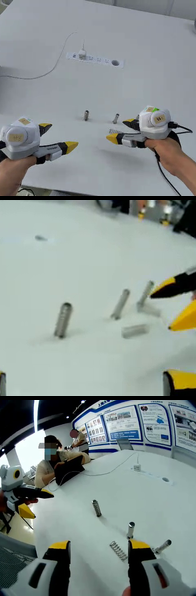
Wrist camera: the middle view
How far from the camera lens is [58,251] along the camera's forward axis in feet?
1.574

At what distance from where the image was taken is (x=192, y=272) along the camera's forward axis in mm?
263

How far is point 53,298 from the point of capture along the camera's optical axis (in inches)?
12.86

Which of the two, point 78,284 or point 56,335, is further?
point 78,284

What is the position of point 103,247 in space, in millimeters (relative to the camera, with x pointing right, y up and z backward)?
(19, 162, -603)

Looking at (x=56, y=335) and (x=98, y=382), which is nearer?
(x=98, y=382)

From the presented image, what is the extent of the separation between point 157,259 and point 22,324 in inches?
22.31

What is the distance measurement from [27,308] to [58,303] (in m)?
0.055

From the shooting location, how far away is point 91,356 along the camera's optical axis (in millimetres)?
254

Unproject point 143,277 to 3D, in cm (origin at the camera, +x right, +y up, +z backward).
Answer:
(12.3, 5.5, -50.8)

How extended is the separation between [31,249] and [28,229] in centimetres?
15.3

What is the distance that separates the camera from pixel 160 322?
0.365 metres

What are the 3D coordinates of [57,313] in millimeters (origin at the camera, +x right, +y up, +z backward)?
(-64, -25, -301)

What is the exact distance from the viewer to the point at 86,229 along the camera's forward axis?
2.352ft

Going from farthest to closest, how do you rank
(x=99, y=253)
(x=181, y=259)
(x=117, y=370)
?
(x=181, y=259)
(x=99, y=253)
(x=117, y=370)

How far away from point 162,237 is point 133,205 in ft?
1.796

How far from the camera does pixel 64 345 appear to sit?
256 mm

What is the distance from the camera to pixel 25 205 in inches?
31.68

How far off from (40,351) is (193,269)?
0.252 meters

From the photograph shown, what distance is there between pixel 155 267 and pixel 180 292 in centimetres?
34.3

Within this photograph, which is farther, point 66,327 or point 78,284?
point 78,284

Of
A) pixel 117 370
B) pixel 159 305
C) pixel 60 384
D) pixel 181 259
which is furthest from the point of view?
pixel 181 259

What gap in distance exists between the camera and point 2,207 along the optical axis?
0.696 meters
